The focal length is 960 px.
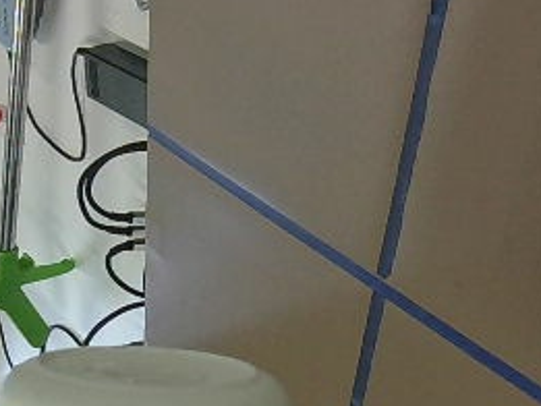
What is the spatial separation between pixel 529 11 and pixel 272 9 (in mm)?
174

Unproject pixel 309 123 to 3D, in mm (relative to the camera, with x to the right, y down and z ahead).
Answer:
(23, -47, 596)

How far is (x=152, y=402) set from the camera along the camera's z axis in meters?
0.164

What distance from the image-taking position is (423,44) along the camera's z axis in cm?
51.3

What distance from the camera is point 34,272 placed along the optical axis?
1.025 meters

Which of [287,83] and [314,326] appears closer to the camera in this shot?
[287,83]

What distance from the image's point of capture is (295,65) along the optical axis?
0.590 meters

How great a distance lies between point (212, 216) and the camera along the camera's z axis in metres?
0.705

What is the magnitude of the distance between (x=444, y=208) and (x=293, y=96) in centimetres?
12.3

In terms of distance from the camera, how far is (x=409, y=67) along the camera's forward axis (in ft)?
1.722

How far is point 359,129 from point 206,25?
0.458 ft

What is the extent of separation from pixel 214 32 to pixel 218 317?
223 millimetres

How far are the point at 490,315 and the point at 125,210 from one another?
48.1 centimetres

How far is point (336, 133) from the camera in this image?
1.908 feet

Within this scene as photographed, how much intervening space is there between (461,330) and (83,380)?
41.0cm

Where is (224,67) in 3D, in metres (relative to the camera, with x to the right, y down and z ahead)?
(-0.030, -0.087, 0.640)

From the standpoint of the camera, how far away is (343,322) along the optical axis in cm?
62.8

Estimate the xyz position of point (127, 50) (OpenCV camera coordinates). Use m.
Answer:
(-0.124, -0.131, 0.844)

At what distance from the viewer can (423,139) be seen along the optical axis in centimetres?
53.1
